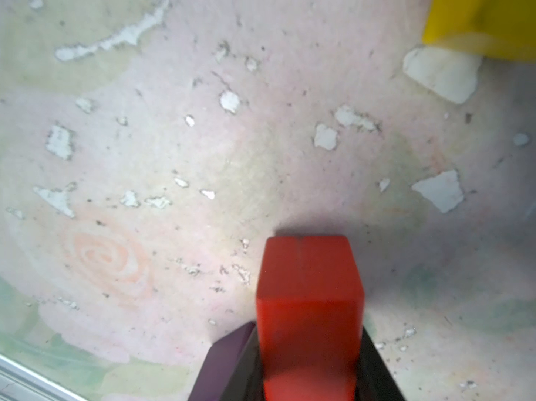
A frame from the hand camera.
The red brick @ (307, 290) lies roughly 0.037 meters from the fingertips.
